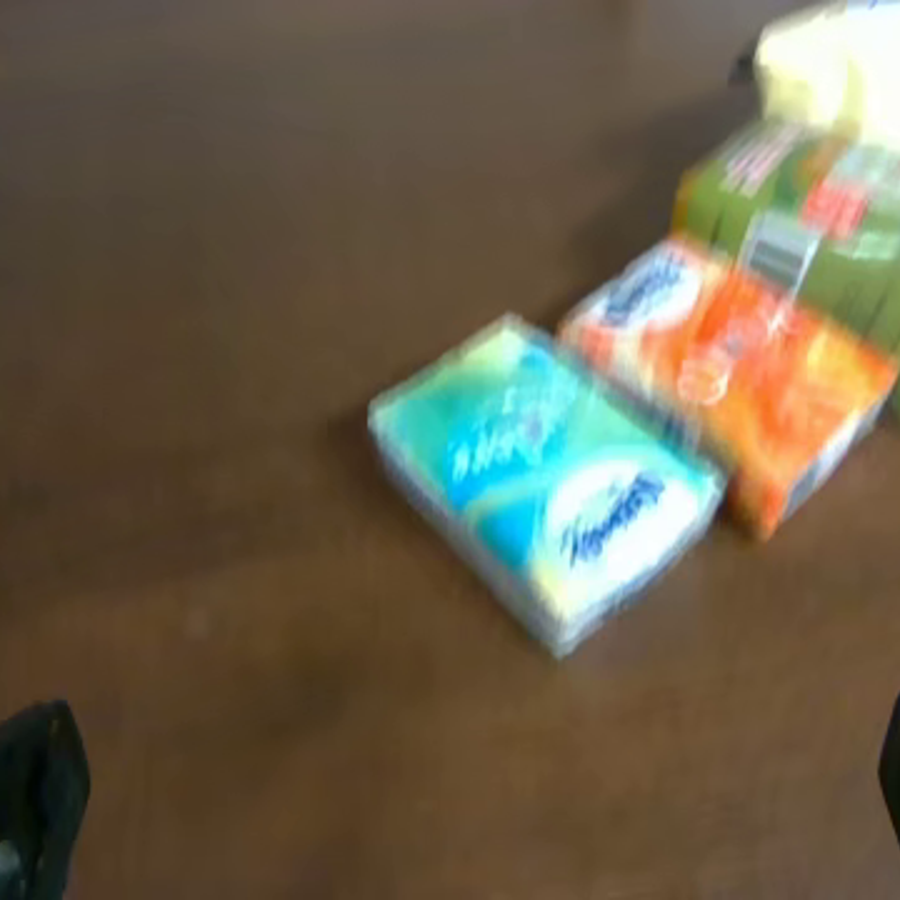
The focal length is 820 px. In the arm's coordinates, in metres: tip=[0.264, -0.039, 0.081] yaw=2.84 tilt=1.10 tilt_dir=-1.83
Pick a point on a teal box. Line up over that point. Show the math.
Teal box: pixel (568, 498)
Going straight down, the gripper lands at: (515, 877)
Error right in the image ≈ 0.014 m
Error up in the image ≈ 0.075 m
Image right, in the arm's axes = (cos(yaw), sin(yaw)) = (cos(2.84), sin(2.84)) = (-0.955, 0.297)
Image up, in the arm's axes = (-sin(yaw), cos(yaw)) = (-0.297, -0.955)
Move = error right × image right + error up × image up = 0.014 × (-0.955, 0.297) + 0.075 × (-0.297, -0.955) = (-0.036, -0.067) m
New position = tip + move = (0.264, -0.039) + (-0.036, -0.067) = (0.228, -0.106) m
Length of the move = √((-0.036)² + (-0.067)²) = 0.076 m
Lined up before the move (within 0.02 m)? 0.076 ≥ 0.02, so no
